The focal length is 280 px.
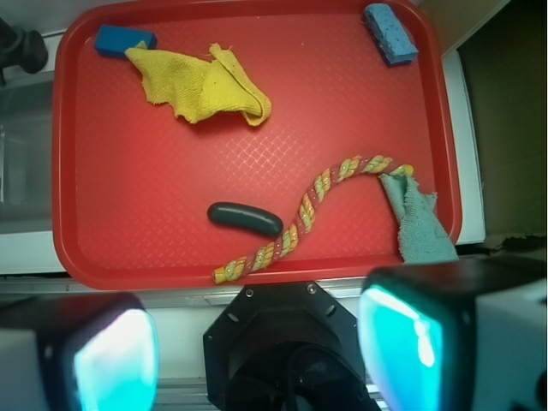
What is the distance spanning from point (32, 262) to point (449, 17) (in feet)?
1.823

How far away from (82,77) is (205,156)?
17.7 centimetres

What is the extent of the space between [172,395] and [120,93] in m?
0.342

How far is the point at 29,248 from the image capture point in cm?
31.4

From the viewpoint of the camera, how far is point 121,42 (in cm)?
30.8

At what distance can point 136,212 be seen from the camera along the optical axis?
0.307m

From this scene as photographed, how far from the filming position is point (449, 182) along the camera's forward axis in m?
0.299

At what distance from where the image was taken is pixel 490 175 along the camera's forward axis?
1.025 ft

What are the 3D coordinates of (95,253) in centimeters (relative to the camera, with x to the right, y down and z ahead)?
(-18.1, 4.8, 30.3)

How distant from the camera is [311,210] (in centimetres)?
30.2

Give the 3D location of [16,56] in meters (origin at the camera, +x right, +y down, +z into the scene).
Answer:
(-0.289, -0.182, 0.297)

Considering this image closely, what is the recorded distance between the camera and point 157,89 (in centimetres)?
30.7

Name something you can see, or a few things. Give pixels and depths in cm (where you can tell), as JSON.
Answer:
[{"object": "striped twisted rope", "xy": [308, 211]}, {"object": "pale teal cloth", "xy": [419, 223], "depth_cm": 29.2}, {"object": "block", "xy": [124, 38], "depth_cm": 30.9}, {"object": "tray", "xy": [136, 187], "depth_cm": 30.8}, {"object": "blue sponge", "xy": [390, 33], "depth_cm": 30.5}]

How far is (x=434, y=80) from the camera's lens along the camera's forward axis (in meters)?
0.307

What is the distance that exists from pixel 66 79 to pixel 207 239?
247mm
